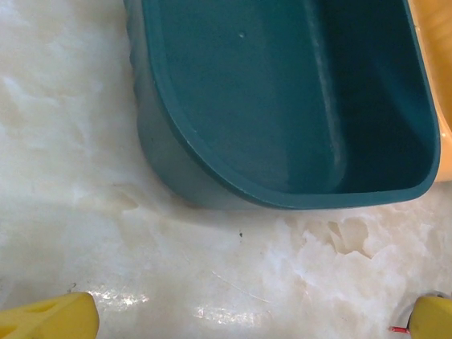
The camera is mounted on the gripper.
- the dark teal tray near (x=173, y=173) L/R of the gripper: left
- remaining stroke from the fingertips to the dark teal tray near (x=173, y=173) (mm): 48
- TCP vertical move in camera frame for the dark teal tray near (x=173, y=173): up
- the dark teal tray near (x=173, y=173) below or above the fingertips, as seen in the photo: above
